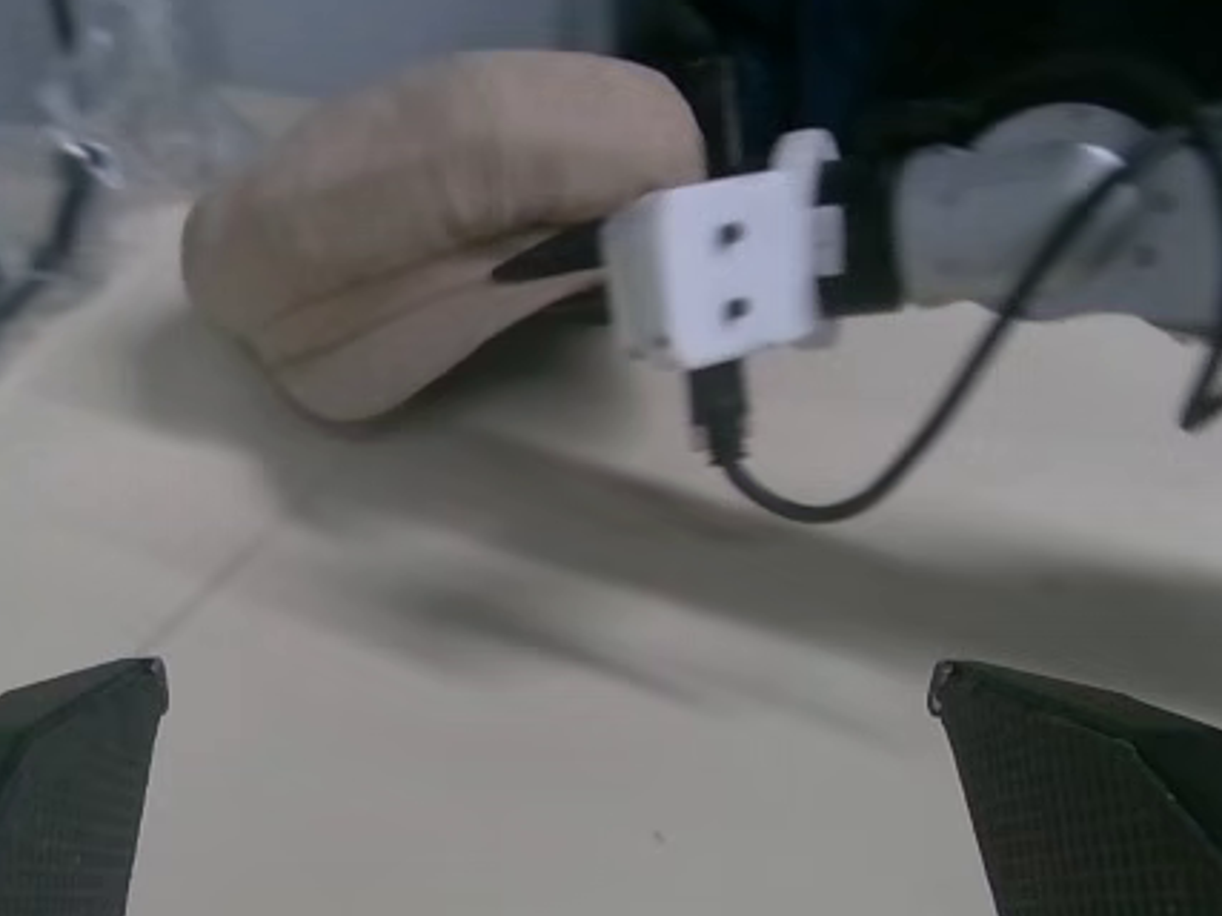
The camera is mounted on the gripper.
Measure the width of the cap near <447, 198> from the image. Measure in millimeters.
Roughly 105 millimeters

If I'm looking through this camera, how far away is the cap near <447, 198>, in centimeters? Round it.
Roughly 41 centimeters

